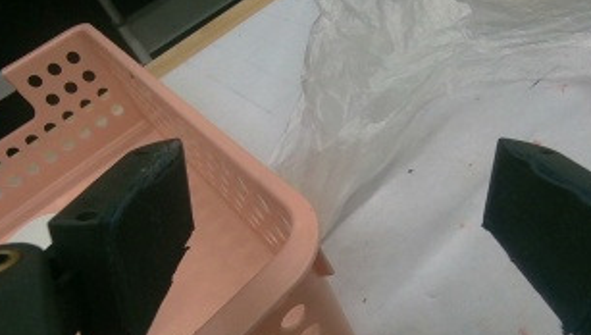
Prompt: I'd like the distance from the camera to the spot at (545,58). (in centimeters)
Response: 24.1 centimeters

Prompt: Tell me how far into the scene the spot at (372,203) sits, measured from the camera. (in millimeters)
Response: 214 millimeters

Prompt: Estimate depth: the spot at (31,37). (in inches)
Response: 57.2 inches

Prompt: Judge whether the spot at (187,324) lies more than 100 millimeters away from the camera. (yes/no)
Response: Yes

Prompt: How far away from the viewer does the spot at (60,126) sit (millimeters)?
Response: 316 millimeters

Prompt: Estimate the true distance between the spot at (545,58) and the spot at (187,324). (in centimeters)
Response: 24.7 centimeters

